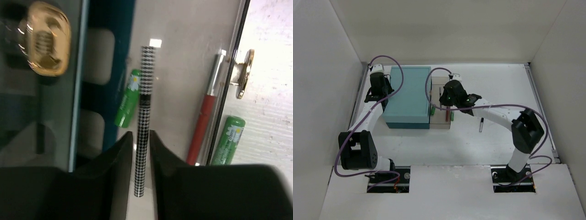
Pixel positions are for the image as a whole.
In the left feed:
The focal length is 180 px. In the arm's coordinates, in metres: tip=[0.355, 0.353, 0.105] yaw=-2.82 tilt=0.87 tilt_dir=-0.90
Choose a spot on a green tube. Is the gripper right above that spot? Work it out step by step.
Green tube: pixel (127, 98)
Going straight down, the gripper lands at: (166, 123)
Offset right in the image ~ -0.036 m
Offset up in the image ~ 0.030 m
Image right, in the arm's axes = (cos(yaw), sin(yaw)) = (cos(-2.82), sin(-2.82)) = (-0.949, -0.316)
Image up, in the arm's axes = (-sin(yaw), cos(yaw)) = (0.316, -0.949)
Move = offset right * image right + offset up * image up = -0.036 * (-0.949, -0.316) + 0.030 * (0.316, -0.949) = (0.044, -0.017) m
Target = tip + move = (0.355, 0.353) + (0.044, -0.017) = (0.399, 0.336) m
Length of the move = sqrt(0.044**2 + (-0.017)**2) = 0.047 m
Lined up (within 0.02 m)? 0.047 >= 0.02, so no
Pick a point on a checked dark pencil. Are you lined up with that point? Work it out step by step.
Checked dark pencil: pixel (145, 105)
Going straight down, the gripper lands at: (166, 123)
Offset right in the image ~ 0.013 m (measured parallel to the ground, though from here the point appears left of the landing spot)
Offset up in the image ~ 0.025 m
Image right, in the arm's axes = (cos(yaw), sin(yaw)) = (cos(-2.82), sin(-2.82)) = (-0.949, -0.316)
Image up, in the arm's axes = (-sin(yaw), cos(yaw)) = (0.316, -0.949)
Move = offset right * image right + offset up * image up = 0.013 * (-0.949, -0.316) + 0.025 * (0.316, -0.949) = (-0.004, -0.028) m
Target = tip + move = (0.355, 0.353) + (-0.004, -0.028) = (0.351, 0.325) m
Length of the move = sqrt((-0.004)**2 + (-0.028)**2) = 0.028 m
Lined up (within 0.02 m)? 0.028 >= 0.02, so no
